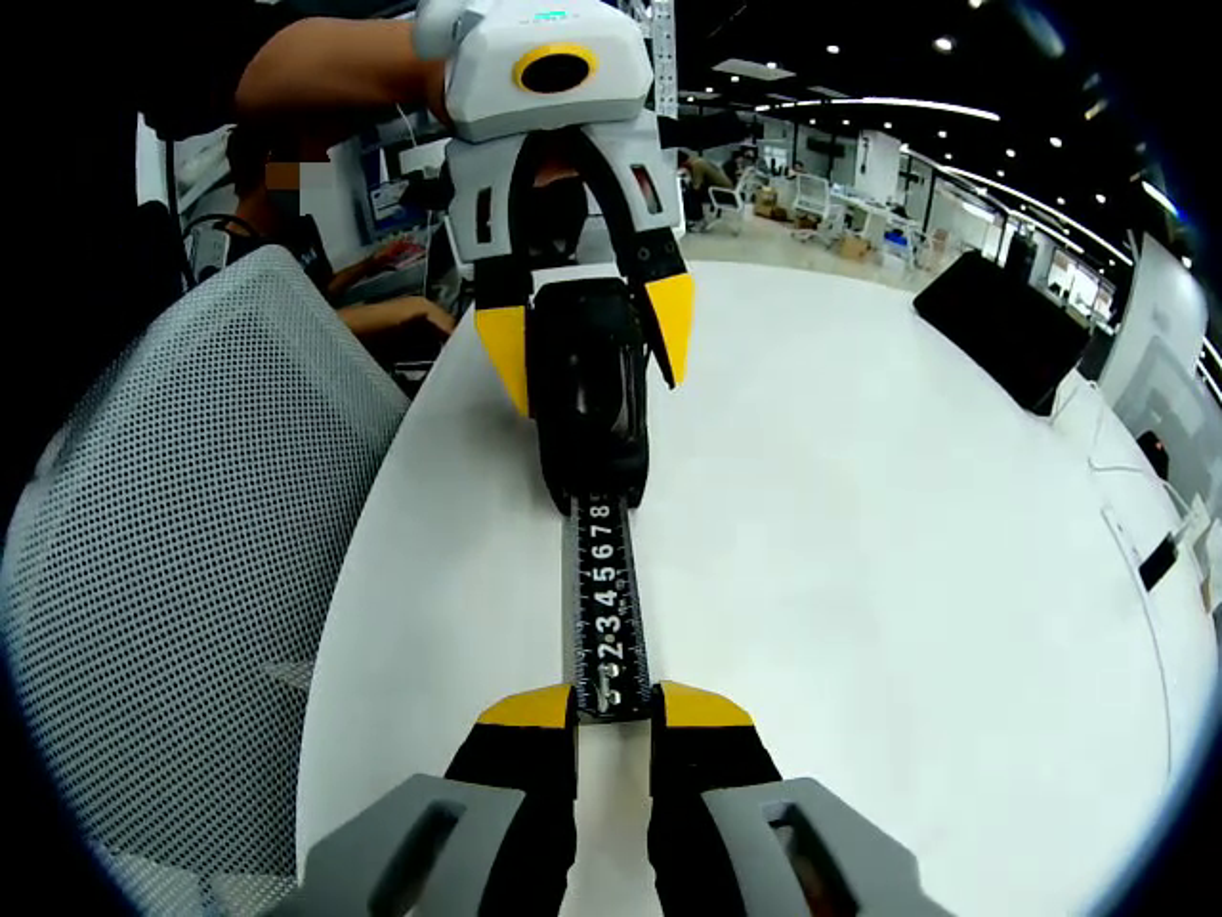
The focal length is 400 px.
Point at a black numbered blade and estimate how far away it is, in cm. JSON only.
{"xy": [608, 639], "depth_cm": 12.7}
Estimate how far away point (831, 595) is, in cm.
14.8
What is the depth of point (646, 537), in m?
0.172
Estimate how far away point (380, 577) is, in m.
0.159
